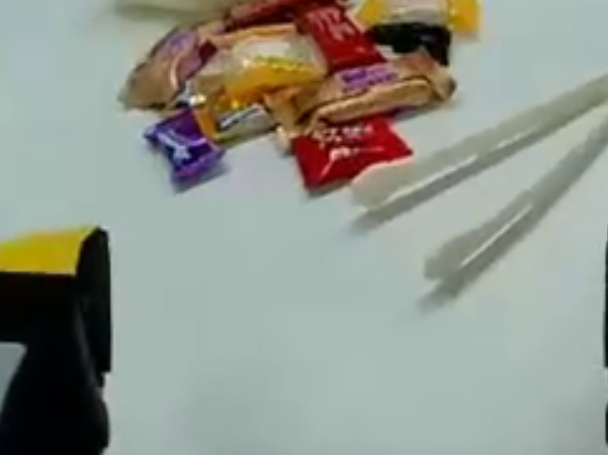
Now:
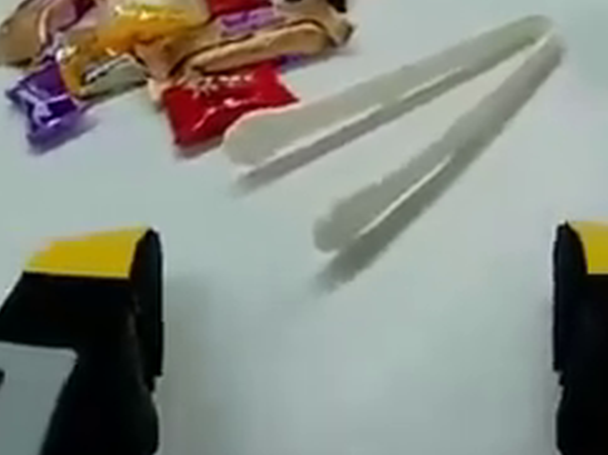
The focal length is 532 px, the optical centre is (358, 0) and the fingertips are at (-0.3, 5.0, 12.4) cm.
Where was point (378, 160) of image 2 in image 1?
[477, 204]
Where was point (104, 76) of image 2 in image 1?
[237, 124]
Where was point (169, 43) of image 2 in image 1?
[294, 95]
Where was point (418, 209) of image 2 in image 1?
[509, 245]
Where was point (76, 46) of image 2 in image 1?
[207, 94]
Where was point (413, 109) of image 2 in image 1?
[507, 157]
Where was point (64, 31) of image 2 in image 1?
[192, 78]
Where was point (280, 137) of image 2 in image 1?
[395, 182]
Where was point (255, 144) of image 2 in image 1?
[374, 189]
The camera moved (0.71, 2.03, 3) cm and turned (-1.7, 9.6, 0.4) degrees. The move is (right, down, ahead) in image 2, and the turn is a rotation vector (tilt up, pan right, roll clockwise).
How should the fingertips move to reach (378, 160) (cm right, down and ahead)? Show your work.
Match in image 1: (477, 204)
Lens distortion: too large to triangulate
Depth by eye ≈ 16.5 cm
Right of the camera ≈ 0.7 cm
Down from the camera ≈ 5.1 cm
Offset = (right, down, depth) - fingertips = (0.7, 5.1, 16.5) - (-0.3, 5.0, 12.4) = (1.0, 0.1, 4.1) cm
Would closing now pinch that exact spot? no
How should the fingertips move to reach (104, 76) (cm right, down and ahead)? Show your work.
Match in image 1: (237, 124)
Lens distortion: significant, but it mostly cancels in the depth
Without the rotation = (237, 124) rotated by (1.7, -9.6, -0.4) degrees = (141, 115)
Disparity in y = 115 - 76 = 39 px
Pixels from centre = 115 - 0 = 115 px
Depth = (focal length · move down - pixels from centre · move ahead) / disparity = (532 · 2.03 - 115 · 3) / 39 = (1079.96 - 345) / 39 = 734.96 / 39 = 18.8 cm
Right of the camera ≈ -9.8 cm
Down from the camera ≈ 3.0 cm
Offset = (right, down, depth) - fingertips = (-9.8, 3.0, 18.8) - (-0.3, 5.0, 12.4) = (-9.5, -2.0, 6.4) cm
Would closing now pinch that exact spot? no
